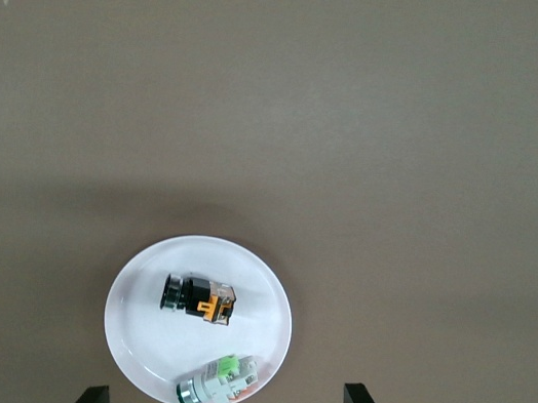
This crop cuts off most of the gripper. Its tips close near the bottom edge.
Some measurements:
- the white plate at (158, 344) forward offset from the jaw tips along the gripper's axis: 24.4 cm
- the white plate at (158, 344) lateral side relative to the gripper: left
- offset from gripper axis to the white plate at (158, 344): left by 8.5 cm, down by 6.9 cm
